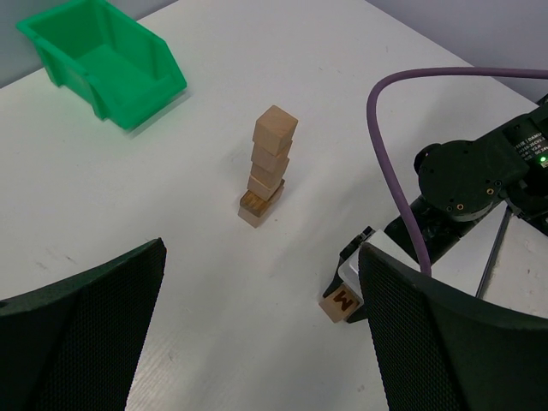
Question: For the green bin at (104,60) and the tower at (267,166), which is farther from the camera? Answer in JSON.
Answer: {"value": "green bin"}

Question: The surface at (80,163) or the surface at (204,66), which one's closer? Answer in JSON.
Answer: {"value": "surface at (80,163)"}

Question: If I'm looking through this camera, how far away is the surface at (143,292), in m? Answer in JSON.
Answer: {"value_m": 0.126}

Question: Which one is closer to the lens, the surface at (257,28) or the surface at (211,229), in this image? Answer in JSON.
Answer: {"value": "surface at (211,229)"}

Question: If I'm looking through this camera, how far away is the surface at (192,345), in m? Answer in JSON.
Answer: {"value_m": 0.360}

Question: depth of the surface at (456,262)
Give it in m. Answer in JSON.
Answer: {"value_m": 0.476}

